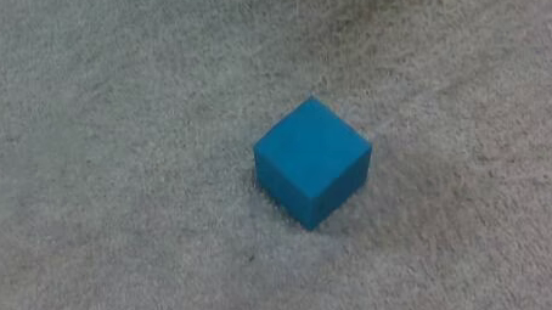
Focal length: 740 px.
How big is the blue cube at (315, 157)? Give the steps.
Physical span ≈ 4.6 cm
Edges: (274, 199), (347, 126)
Apparent span = √((347 - 274)² + (199 - 126)²) = 103 px
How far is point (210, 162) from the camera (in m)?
0.34
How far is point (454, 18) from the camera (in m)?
0.36
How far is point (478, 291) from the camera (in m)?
0.29
